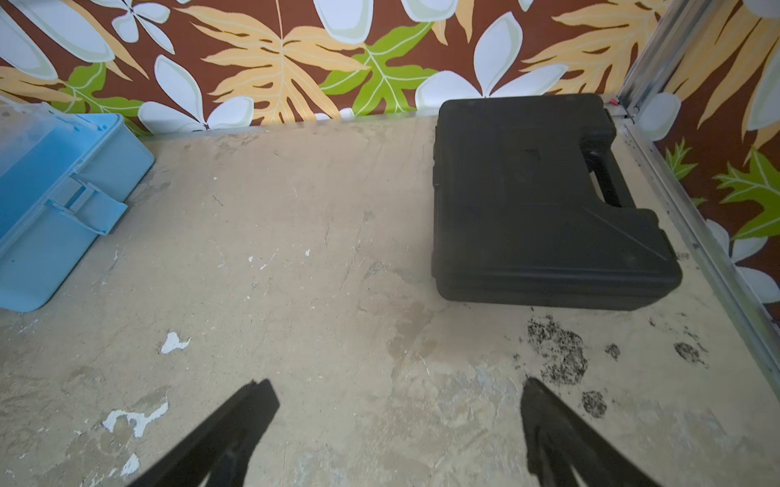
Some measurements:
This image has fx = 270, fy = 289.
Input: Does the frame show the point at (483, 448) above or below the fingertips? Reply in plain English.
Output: In the frame, the point at (483, 448) is below the fingertips.
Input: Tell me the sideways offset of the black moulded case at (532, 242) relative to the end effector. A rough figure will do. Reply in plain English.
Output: For the fingers to line up with the black moulded case, the hand should shift 5 in right.
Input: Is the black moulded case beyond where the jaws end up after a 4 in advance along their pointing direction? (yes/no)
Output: Yes
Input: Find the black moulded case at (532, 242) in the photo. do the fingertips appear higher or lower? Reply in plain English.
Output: In the photo, the fingertips appear lower than the black moulded case at (532, 242).
